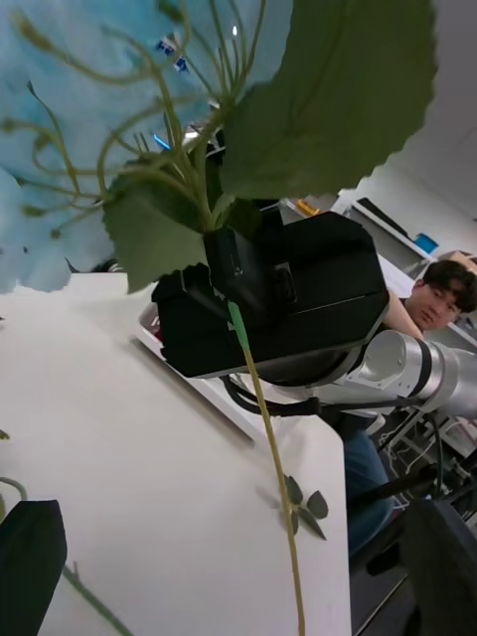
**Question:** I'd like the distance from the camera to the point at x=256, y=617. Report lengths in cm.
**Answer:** Estimated at 40.8 cm.

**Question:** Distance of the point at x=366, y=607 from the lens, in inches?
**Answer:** 43.3 in, roughly.

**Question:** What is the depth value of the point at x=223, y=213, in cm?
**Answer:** About 14.3 cm from the camera.

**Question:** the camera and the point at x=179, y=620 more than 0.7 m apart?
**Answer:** Nope

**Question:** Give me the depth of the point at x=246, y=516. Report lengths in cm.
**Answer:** About 53.2 cm.

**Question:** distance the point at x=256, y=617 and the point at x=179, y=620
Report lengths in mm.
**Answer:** Looks like 100 mm.

